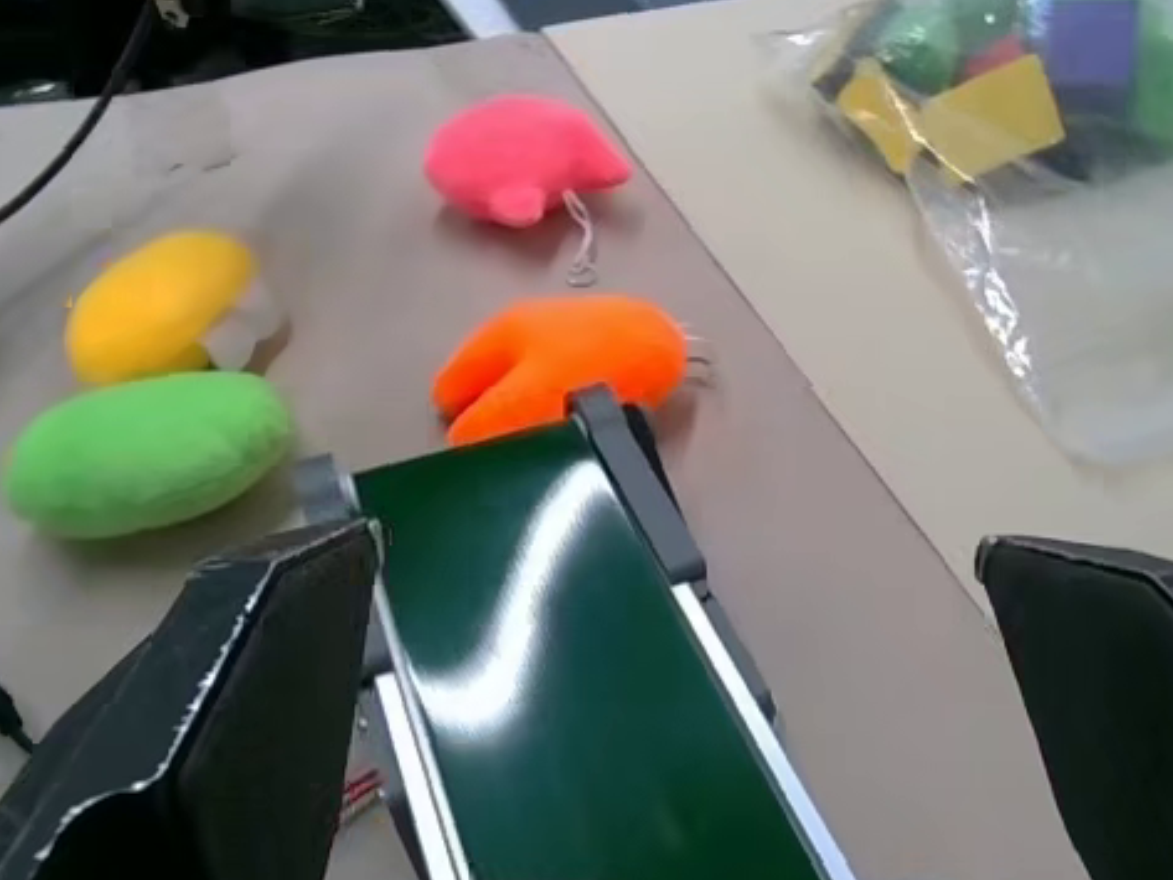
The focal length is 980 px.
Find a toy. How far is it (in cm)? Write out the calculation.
Location: (541, 350)
Endpoints: (434, 384), (682, 335)
Size in the image = √((682 − 434)² + (384 − 335)²) = 253 px
Physical size ≈ 10.8 cm
Distance = focal length × physical size / size in the image = 980 × 10.8 / 253 = 41.8 cm
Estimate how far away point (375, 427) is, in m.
0.420
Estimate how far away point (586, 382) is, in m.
0.396
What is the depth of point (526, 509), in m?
0.324
